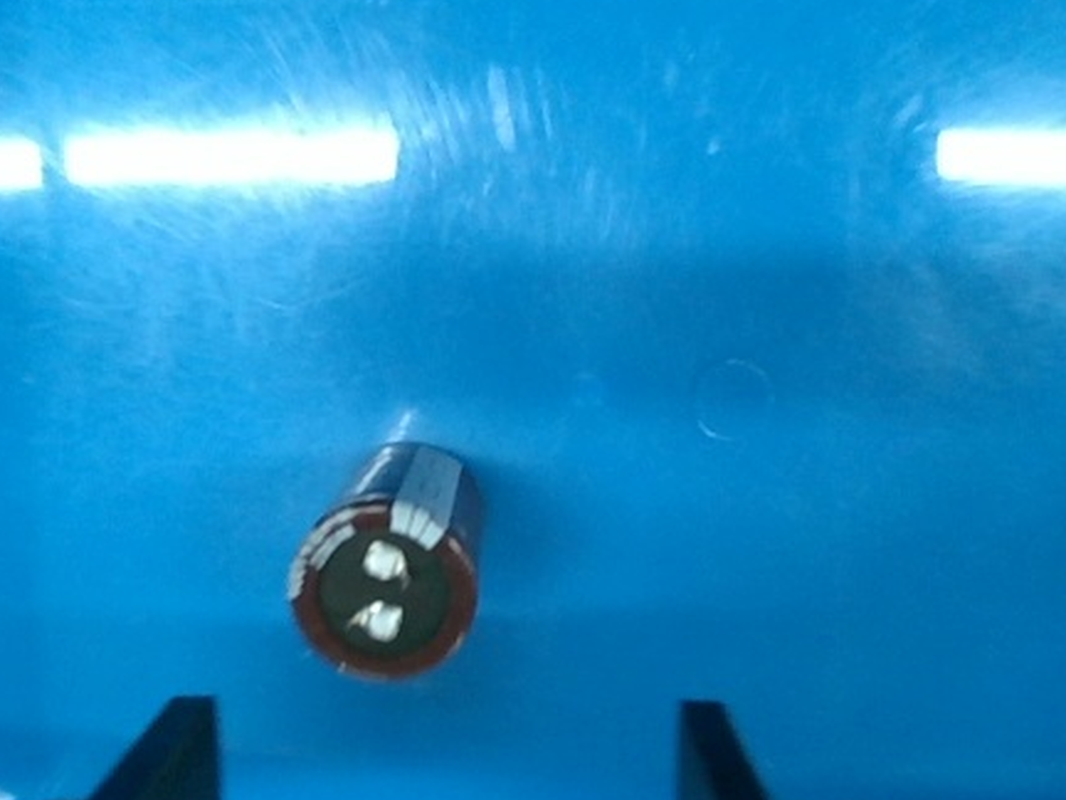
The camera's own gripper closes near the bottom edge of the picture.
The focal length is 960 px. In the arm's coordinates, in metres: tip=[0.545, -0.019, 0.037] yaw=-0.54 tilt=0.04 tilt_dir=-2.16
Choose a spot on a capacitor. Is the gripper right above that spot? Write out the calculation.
Capacitor: at (386, 564)
Spot straight below the gripper: (458, 674)
Error right in the image ≈ -0.008 m
Error up in the image ≈ 0.039 m
Image right, in the arm's axes = (cos(yaw), sin(yaw)) = (cos(-0.54), sin(-0.54)) = (0.858, -0.514)
Image up, in the arm's axes = (-sin(yaw), cos(yaw)) = (0.514, 0.858)
Move = error right × image right + error up × image up = -0.008 × (0.858, -0.514) + 0.039 × (0.514, 0.858) = (0.013, 0.038) m
Target = tip + move = (0.545, -0.019) + (0.013, 0.038) = (0.558, 0.019) m
Distance to move = √(0.013² + 0.038²) = 0.040 m
Lined up (within 0.02 m)? 0.040 ≥ 0.02, so no
